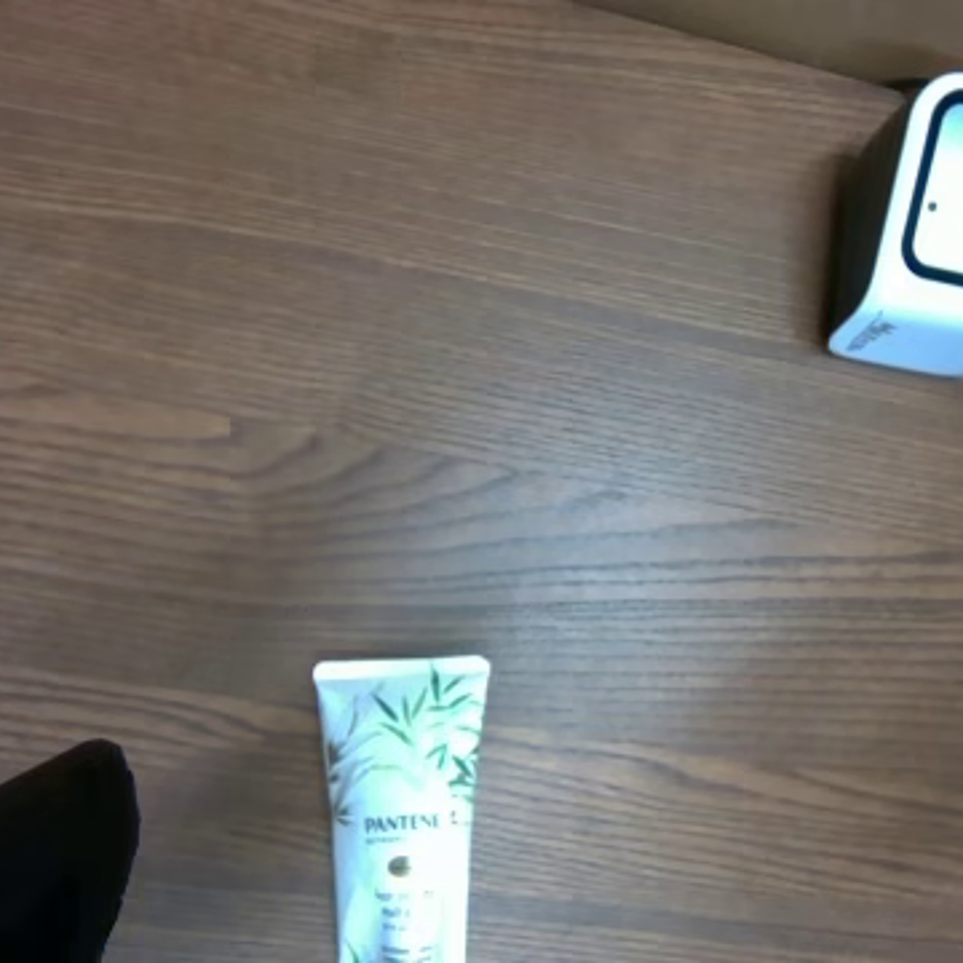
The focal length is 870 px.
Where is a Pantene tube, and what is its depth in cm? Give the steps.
Location: (397, 707)
Opposite edges: (333, 809), (472, 809)
Span in the image = 472 - 333 = 139 px
Physical span ≈ 6.0 cm
Depth = focal length * physical span / span in the image = 870 * 6.0 / 139 = 37.6 cm
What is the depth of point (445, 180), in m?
0.43
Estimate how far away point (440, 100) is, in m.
0.44
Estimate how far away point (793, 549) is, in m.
0.44
